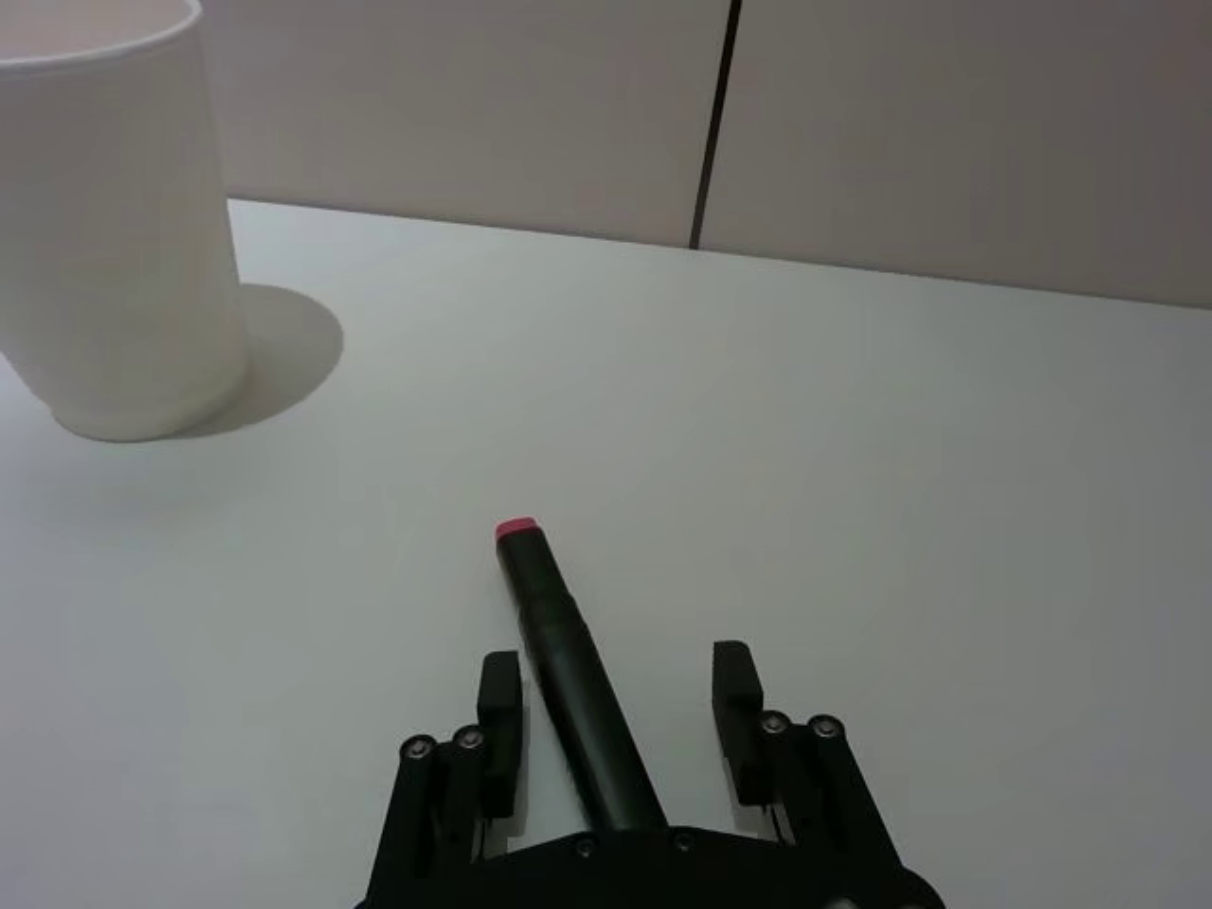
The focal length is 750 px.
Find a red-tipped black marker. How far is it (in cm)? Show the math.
Position in the image: (612, 781)
Opposite edges: (542, 691), (602, 667)
Size in pixels = √((602 - 542)² + (691 - 667)²) = 65 px
Actual size ≈ 1.4 cm
Distance = focal length · actual size / size in pixels = 750 · 1.4 / 65 = 16.2 cm
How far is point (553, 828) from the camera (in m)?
0.171
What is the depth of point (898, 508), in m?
0.247
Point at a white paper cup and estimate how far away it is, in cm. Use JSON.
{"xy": [120, 311], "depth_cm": 21.5}
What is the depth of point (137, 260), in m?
0.208
